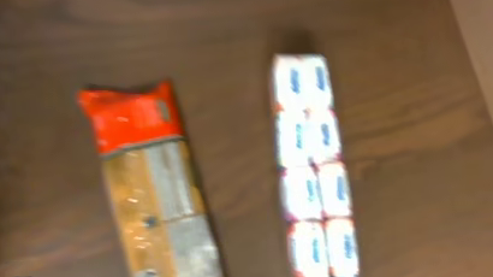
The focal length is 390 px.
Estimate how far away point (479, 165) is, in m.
0.457
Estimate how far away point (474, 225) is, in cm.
44.8
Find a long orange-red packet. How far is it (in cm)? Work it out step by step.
Position in the image: (158, 204)
Edges: (122, 244), (209, 220)
Span in pixels = sqrt((209 - 122)^2 + (244 - 220)^2) = 90 px
Actual span: about 8.9 cm
Distance from the camera = focal length * actual span / span in pixels = 390 * 8.9 / 90 = 38.6 cm
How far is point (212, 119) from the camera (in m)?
0.436
